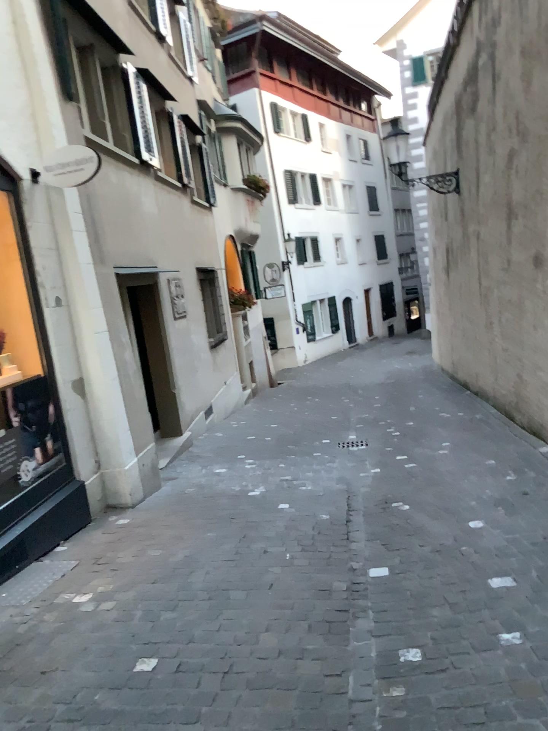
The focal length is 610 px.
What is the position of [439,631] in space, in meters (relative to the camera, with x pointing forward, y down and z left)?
(2.53, 1.14, -0.70)

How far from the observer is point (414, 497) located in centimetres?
439

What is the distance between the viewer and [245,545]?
3.81m

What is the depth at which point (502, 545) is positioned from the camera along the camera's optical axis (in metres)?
3.29

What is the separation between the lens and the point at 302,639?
2.62 meters

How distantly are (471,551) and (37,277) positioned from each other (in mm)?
3487

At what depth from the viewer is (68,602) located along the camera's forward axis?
318 cm

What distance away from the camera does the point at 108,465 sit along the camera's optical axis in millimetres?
4988

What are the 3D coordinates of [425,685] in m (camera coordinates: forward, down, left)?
(2.20, 1.19, -0.55)

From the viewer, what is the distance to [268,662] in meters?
2.46

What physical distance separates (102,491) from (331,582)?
250 centimetres

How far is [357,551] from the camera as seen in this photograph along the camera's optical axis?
3539mm

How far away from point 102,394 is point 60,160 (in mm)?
1837

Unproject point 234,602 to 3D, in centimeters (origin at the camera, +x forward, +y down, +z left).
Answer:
(303, 122, 19)

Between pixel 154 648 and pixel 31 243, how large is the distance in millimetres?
3065

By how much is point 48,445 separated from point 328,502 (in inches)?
82.3

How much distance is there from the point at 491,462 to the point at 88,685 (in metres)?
3.60

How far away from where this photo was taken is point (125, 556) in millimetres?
3766
